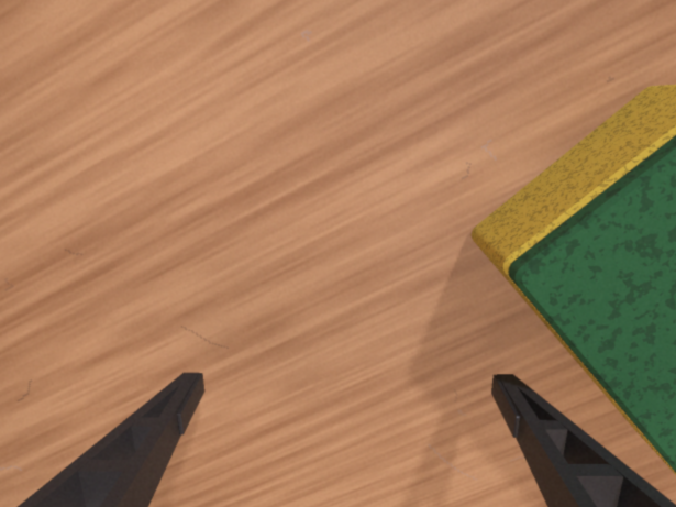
Q1. Can you tell how far the sponge at column 613, row 261 is from the camera?
(a) 19cm
(b) 2cm
(c) 4cm
(d) 9cm
A1. (d) 9cm

Q2. If you measured straight from the sponge at column 613, row 261 to pixel column 344, row 471 with a ruler, what would you get?
(a) 17cm
(b) 11cm
A2. (b) 11cm

Q3. Estimate the camera's range to pixel column 24, row 298.
(a) 13cm
(b) 21cm
A3. (a) 13cm

Q4. How far away does pixel column 188, row 371 sit from the point where this was shot?
(a) 14cm
(b) 25cm
A4. (a) 14cm

